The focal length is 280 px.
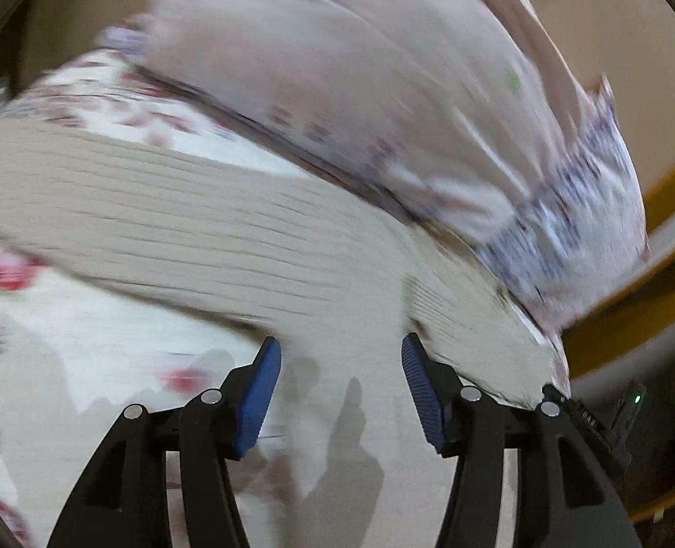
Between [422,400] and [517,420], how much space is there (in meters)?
0.03

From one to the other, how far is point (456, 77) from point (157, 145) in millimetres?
258

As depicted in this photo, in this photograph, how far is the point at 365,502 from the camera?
13.5 cm

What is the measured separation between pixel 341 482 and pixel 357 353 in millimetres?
91

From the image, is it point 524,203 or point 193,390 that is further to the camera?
point 524,203

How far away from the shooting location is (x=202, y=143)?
0.21 metres

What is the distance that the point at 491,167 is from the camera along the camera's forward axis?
0.25 metres

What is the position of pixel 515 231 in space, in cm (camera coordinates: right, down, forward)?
(27.6, -6.6, 37.0)

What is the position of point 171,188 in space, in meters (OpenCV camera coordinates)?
(-0.120, -0.061, 0.172)

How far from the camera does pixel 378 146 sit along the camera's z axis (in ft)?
0.76

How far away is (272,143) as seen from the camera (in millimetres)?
243

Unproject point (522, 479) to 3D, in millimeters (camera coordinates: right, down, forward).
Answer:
(49, 55, 47)

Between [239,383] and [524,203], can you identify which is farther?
[524,203]

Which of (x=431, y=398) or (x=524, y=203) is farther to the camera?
(x=524, y=203)

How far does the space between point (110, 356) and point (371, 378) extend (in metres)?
0.17

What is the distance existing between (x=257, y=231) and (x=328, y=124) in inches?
4.34

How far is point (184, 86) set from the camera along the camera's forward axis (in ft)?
0.61

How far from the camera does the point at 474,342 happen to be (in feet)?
0.96

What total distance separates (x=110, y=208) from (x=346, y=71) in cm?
20.0

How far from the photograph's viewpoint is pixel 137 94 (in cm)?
18.4

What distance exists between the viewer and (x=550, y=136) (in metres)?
0.23

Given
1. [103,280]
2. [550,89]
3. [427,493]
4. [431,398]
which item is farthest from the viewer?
[550,89]

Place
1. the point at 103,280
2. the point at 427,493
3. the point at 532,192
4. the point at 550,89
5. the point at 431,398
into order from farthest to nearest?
1. the point at 532,192
2. the point at 550,89
3. the point at 427,493
4. the point at 103,280
5. the point at 431,398
